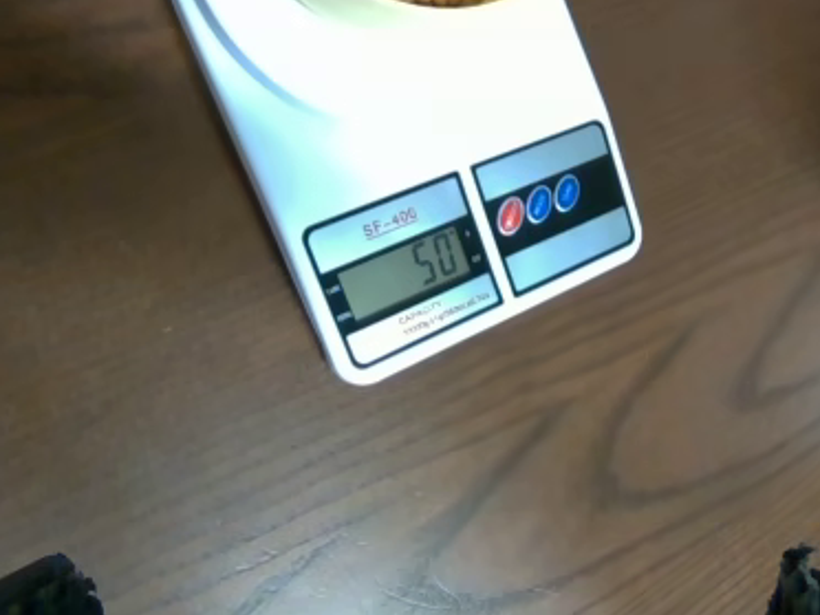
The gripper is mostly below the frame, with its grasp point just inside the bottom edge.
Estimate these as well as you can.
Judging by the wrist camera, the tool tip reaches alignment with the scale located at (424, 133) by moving up.
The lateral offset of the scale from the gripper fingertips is 0.5 centimeters left.
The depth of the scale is 27.1 centimeters.
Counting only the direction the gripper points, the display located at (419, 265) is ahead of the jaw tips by 19.0 centimeters.
